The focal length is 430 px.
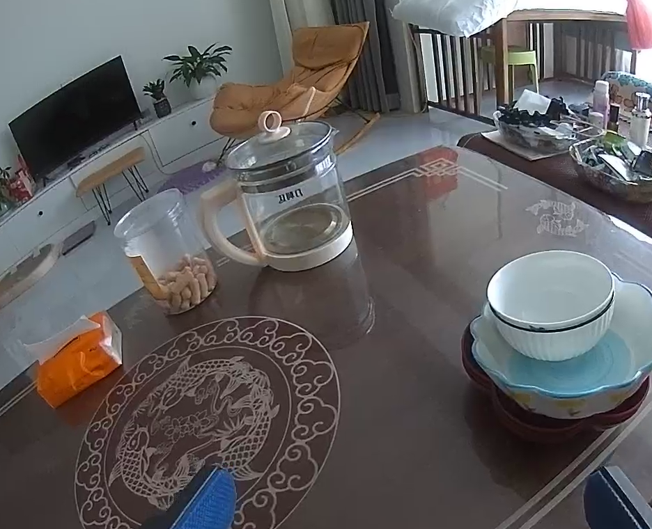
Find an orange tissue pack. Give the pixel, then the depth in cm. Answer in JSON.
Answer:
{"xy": [78, 360], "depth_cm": 54.6}

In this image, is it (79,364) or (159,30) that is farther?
(159,30)

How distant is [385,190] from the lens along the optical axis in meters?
0.768

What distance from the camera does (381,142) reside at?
2.285 m

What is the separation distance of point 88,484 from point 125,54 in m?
2.843

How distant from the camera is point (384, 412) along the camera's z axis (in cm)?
40.3

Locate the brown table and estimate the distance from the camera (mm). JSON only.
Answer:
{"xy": [402, 510], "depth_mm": 317}

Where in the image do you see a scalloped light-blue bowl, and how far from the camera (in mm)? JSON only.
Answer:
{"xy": [576, 367], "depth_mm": 310}

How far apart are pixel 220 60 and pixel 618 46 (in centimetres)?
273.3

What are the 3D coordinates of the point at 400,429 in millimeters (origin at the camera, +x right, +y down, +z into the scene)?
(69, 157, 382)

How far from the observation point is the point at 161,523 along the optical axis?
79 mm

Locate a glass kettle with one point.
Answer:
[290, 197]

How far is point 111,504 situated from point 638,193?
0.974 meters

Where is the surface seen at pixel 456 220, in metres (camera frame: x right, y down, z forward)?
(0.199, -0.072, 0.642)

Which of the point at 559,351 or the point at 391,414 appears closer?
the point at 559,351

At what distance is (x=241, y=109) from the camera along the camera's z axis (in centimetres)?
218.3

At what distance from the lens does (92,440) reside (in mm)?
476

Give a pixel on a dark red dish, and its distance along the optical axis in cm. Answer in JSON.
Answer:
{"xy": [569, 423], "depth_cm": 28.2}

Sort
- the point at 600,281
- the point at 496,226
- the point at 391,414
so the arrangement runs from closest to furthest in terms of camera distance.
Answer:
the point at 600,281 → the point at 391,414 → the point at 496,226

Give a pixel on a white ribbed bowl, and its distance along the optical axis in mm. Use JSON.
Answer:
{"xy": [552, 305], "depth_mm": 337}

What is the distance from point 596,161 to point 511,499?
0.757m

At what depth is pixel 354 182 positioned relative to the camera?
818 millimetres

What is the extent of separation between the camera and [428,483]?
33.0cm
